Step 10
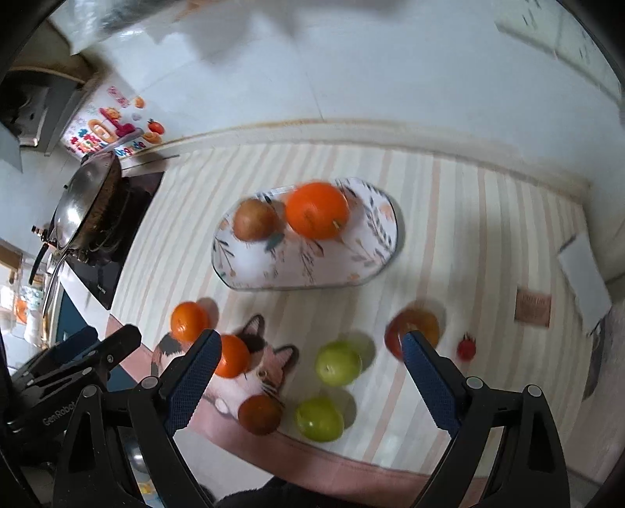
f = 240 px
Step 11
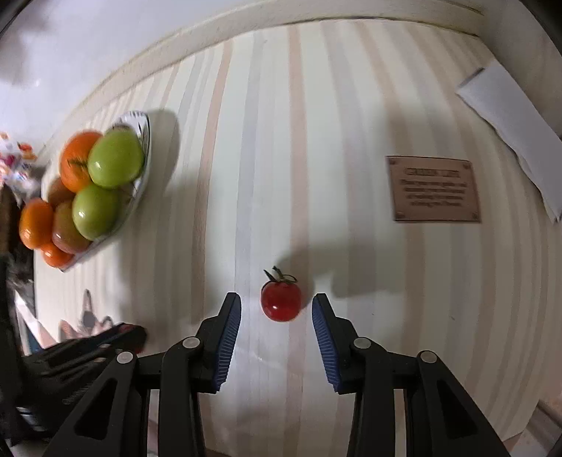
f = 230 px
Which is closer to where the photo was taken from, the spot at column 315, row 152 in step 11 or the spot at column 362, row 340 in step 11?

Comparing how far the spot at column 315, row 152 in step 11 and the spot at column 362, row 340 in step 11 are from the camera, the nearer is the spot at column 362, row 340 in step 11.

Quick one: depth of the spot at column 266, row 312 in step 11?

The scene depth at the spot at column 266, row 312 in step 11 is 13.5 cm.

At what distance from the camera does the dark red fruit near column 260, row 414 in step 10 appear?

The dark red fruit near column 260, row 414 in step 10 appears at a camera distance of 24.3 cm.

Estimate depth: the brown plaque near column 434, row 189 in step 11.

The distance between the lens and the brown plaque near column 434, row 189 in step 11 is 13.4 cm.

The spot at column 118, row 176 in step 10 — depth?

The depth of the spot at column 118, row 176 in step 10 is 44.2 cm.

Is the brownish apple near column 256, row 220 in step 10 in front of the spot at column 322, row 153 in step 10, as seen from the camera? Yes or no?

Yes.

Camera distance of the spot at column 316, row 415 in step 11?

The range from the camera to the spot at column 316, row 415 in step 11 is 12.8 cm.

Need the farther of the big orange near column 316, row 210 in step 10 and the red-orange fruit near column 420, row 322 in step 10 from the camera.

Looking at the big orange near column 316, row 210 in step 10 and the red-orange fruit near column 420, row 322 in step 10, the one further back is the big orange.

